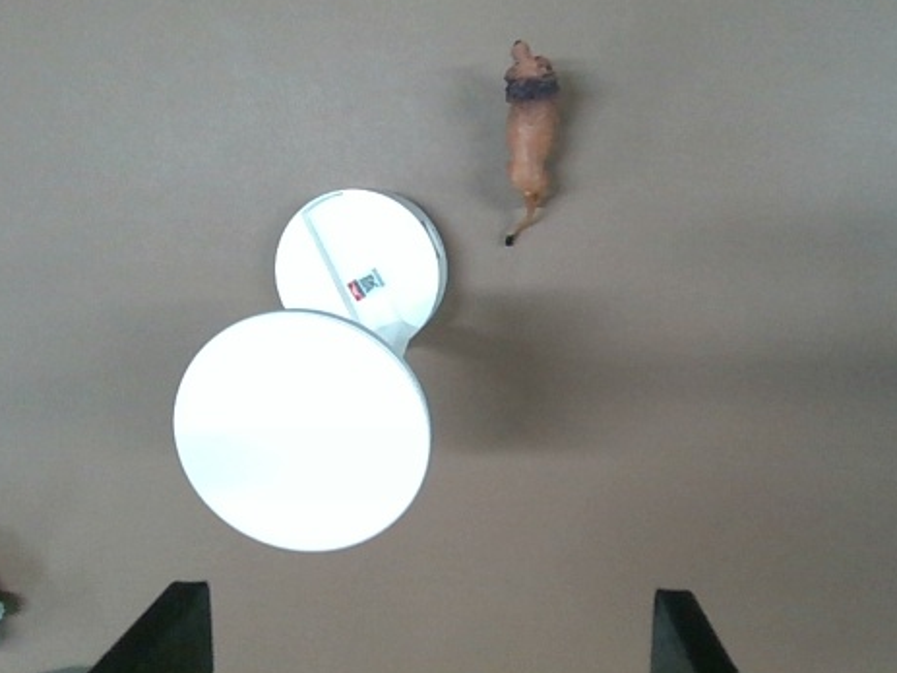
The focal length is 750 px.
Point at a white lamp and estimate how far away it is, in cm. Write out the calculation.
Position in the image: (301, 410)
Edge pixels: (197, 357), (415, 378)
Apparent span = √((415 − 197)² + (378 − 357)²) = 219 px
Physical span ≈ 9.6 cm
Distance = focal length × physical span / apparent span = 750 × 9.6 / 219 = 32.9 cm
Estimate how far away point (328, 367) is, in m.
0.326
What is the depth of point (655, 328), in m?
0.542
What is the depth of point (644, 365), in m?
0.549
